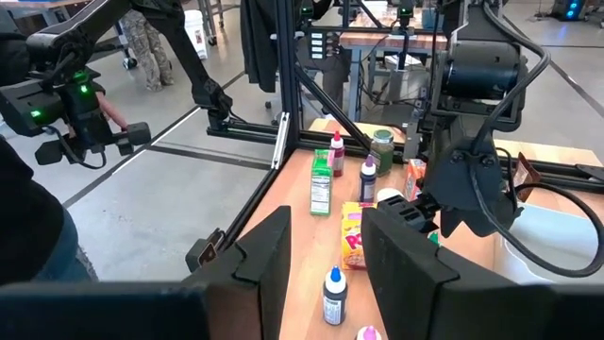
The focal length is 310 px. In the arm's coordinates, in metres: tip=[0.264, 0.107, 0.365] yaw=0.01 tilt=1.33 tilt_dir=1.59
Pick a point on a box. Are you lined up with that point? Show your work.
Box: pixel (353, 258)
Spot straight below the gripper: below the picture
Gap right in the picture ≈ 0.059 m
Gap up in the picture ≈ 0.261 m
Picture right, in the arm's axes = (cos(yaw), sin(yaw)) = (cos(0.01), sin(0.01)) = (1.000, 0.010)
Picture up, in the arm's axes = (-sin(yaw), cos(yaw)) = (-0.010, 1.000)
Move = gap right × picture right + gap up × picture up = 0.059 × (1.000, 0.010) + 0.261 × (-0.010, 1.000) = (0.056, 0.262) m
Goal = tip + move = (0.264, 0.107) + (0.056, 0.262) = (0.320, 0.369) m
Distance to move = √(0.056² + 0.262²) = 0.268 m
Lined up (within 0.02 m)? 0.268 ≥ 0.02, so no
